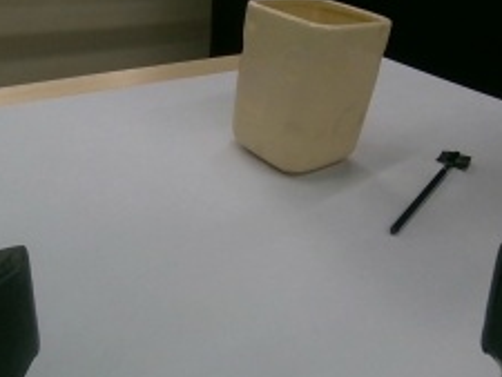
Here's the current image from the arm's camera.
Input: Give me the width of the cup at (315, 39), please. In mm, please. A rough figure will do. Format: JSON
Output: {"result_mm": 98}
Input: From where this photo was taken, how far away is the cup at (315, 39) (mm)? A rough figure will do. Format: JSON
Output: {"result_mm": 305}
